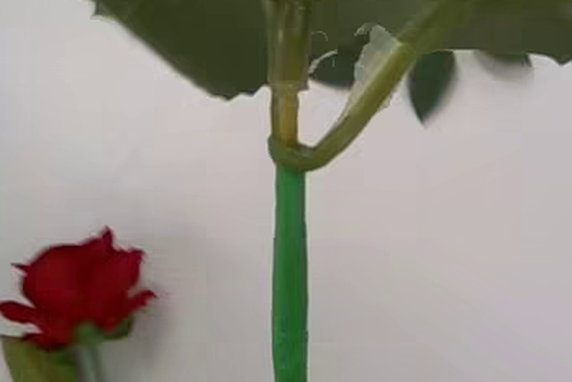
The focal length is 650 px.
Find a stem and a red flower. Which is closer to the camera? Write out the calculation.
Stem: at (92, 350), depth ≈ 41.8 cm
Red flower: at (59, 291), depth ≈ 37.3 cm
Compare the depths: 37.3 < 41.8
Closer: red flower
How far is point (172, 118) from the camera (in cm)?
47.9
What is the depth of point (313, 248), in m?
0.428
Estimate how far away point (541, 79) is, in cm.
44.1
